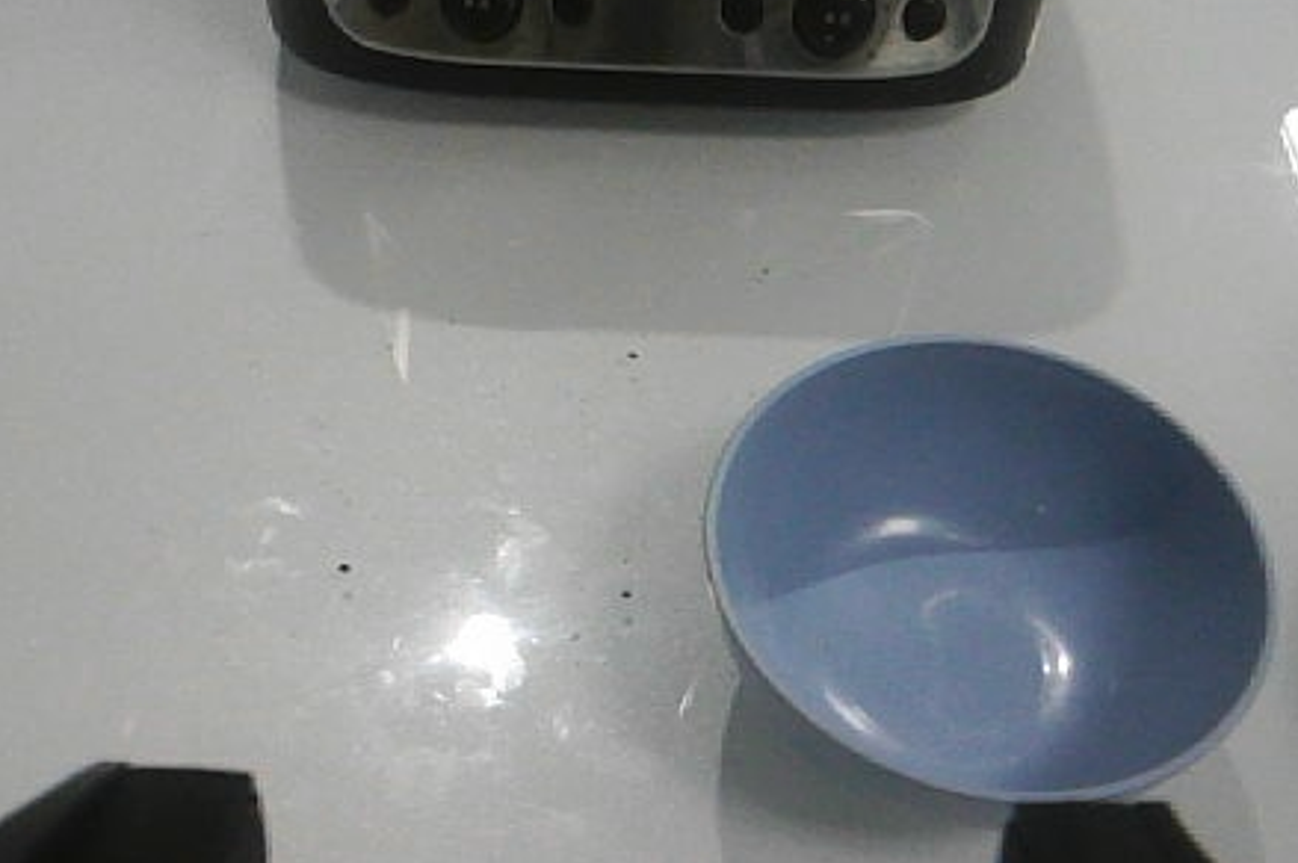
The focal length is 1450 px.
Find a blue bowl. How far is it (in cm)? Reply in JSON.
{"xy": [983, 563], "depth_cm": 40.3}
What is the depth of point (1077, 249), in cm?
48.6
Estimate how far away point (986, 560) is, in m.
0.403
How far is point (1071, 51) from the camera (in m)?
0.549
